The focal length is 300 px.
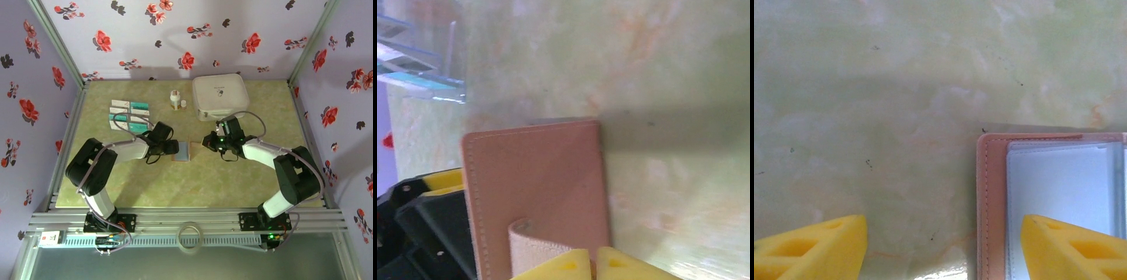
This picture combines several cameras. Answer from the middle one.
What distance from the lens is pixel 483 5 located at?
27.4 centimetres

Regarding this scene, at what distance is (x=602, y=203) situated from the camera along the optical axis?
0.175 metres

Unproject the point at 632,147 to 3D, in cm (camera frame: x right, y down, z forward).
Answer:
(3.7, 0.4, 16.1)

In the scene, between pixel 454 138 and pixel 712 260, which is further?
pixel 454 138

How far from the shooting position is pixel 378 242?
0.170 metres

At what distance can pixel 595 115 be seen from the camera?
180mm

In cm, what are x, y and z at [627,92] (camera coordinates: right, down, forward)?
(3.4, -2.5, 16.0)

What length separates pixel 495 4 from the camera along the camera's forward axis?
0.847 feet

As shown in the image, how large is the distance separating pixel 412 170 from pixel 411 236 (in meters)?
0.385

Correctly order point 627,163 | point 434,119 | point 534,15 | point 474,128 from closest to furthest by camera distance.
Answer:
point 627,163
point 534,15
point 474,128
point 434,119

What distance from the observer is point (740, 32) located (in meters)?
0.114

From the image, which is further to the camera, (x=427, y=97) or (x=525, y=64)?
(x=427, y=97)

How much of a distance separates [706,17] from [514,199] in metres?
0.114

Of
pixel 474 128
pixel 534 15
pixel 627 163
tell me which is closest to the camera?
pixel 627 163

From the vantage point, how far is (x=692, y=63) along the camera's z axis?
13.1 centimetres

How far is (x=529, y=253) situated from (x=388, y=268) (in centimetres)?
10.0

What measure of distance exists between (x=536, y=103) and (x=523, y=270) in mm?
133

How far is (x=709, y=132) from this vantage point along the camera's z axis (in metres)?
0.127

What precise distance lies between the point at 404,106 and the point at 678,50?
1.608 ft

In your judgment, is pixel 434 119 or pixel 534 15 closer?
pixel 534 15

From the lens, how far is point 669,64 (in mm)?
139

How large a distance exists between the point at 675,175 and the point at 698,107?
0.035 metres

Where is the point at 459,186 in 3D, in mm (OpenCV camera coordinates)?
(-65, 29, 194)
